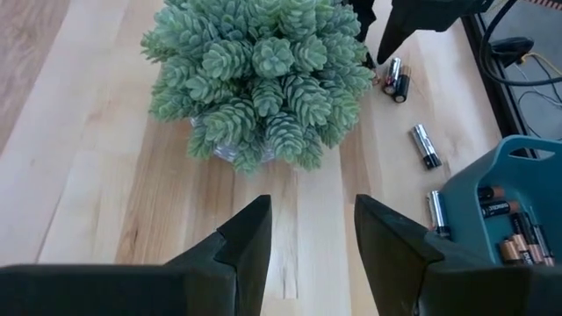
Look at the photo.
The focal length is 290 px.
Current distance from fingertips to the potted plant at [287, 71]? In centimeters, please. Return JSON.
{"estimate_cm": 7.1}
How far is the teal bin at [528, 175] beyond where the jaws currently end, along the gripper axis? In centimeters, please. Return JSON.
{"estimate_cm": 16.7}
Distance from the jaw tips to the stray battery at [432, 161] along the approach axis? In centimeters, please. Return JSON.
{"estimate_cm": 17.9}
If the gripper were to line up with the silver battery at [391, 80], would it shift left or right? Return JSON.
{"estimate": "right"}
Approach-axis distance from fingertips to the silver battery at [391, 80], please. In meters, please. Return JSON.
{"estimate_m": 0.240}
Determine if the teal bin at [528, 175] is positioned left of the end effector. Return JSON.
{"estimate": false}
